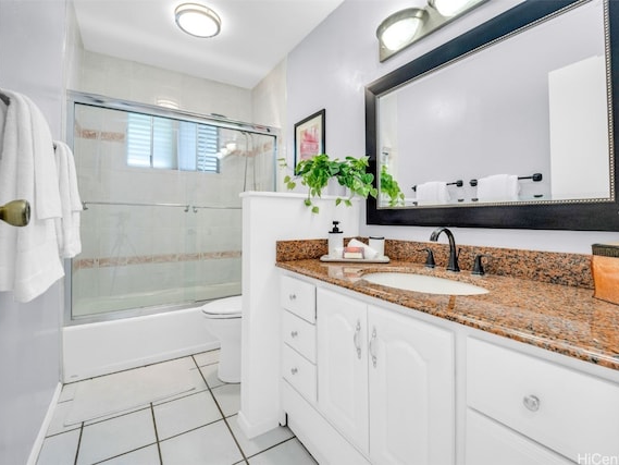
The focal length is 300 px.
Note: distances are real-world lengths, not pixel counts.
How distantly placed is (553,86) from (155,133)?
282 centimetres

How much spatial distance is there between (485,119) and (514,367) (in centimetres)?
102

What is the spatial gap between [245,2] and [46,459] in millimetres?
2704

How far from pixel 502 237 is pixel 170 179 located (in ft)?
8.89

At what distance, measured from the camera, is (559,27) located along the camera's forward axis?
992 millimetres

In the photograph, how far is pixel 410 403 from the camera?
0.81m

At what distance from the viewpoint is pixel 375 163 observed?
67.7 inches

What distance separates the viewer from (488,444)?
2.05ft

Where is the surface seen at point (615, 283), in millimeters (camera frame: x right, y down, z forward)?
(748, 125, 704)

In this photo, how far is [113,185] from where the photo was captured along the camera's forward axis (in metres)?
2.57

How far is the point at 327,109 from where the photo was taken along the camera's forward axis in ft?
6.99

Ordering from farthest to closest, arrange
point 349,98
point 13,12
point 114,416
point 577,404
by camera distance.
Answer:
1. point 349,98
2. point 114,416
3. point 13,12
4. point 577,404

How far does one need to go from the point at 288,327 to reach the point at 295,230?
474mm

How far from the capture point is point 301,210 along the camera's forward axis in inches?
61.2

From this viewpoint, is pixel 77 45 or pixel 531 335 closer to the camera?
pixel 531 335

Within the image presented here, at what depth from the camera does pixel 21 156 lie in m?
0.82

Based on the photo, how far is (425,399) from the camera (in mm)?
768

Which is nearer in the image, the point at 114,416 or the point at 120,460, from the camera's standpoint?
the point at 120,460

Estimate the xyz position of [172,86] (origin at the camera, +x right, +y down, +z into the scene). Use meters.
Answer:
(-1.36, -1.46, 3.02)

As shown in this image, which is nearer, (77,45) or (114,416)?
(114,416)

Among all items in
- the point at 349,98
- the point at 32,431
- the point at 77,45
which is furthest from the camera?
the point at 77,45

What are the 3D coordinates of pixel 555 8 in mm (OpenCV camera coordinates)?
(841, -766, 991)

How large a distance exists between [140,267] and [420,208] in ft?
8.00
